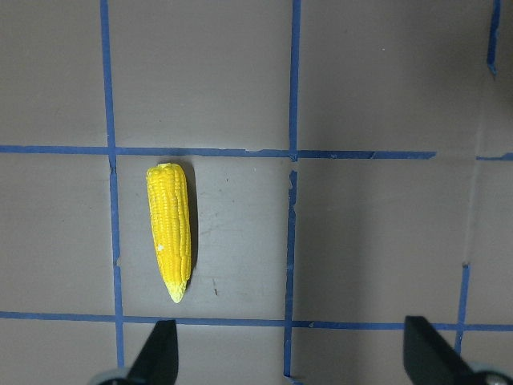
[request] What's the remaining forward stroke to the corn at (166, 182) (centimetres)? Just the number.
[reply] 30.1
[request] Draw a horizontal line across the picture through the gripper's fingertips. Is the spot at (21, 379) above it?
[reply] no
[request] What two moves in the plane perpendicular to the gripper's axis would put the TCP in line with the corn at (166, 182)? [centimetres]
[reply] 12.8 to the left, then 3.8 up
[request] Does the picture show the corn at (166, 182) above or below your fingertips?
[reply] above
